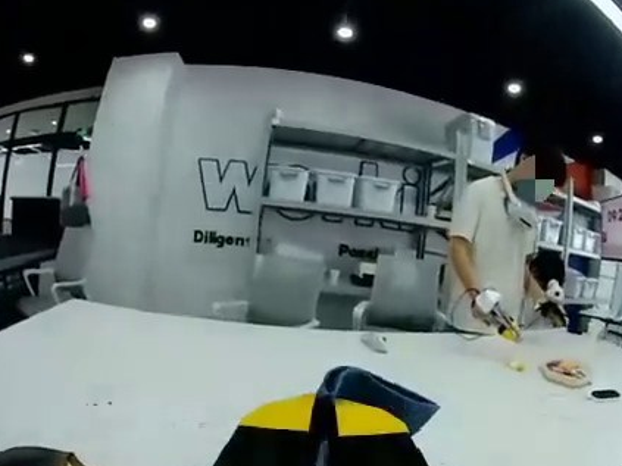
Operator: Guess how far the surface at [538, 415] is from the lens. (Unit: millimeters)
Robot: 478 millimeters
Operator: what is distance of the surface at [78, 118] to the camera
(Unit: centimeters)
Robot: 286 centimeters
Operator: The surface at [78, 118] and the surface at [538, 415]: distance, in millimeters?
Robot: 4550 millimeters
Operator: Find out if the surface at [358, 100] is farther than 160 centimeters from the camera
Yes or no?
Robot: Yes
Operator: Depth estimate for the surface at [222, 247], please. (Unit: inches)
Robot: 105 inches
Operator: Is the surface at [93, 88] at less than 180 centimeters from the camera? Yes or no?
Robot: No
